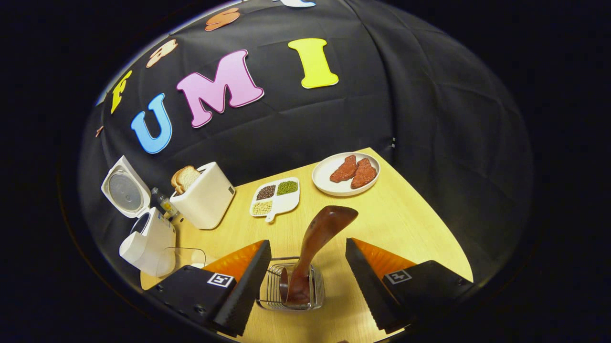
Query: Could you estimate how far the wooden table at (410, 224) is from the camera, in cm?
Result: around 24.5 cm
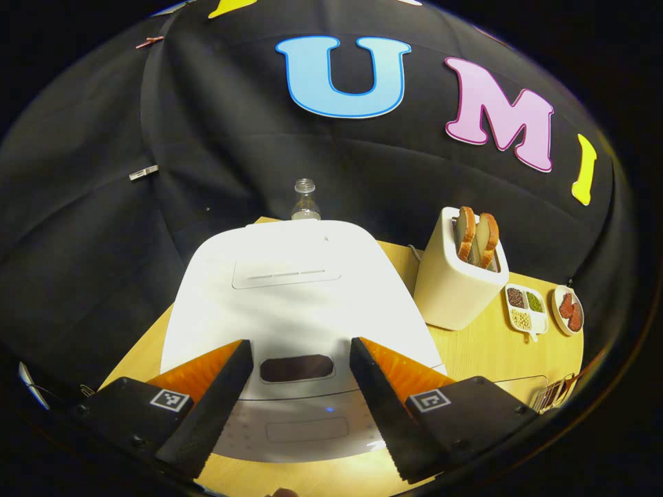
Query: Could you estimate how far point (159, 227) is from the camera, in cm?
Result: around 59.8 cm
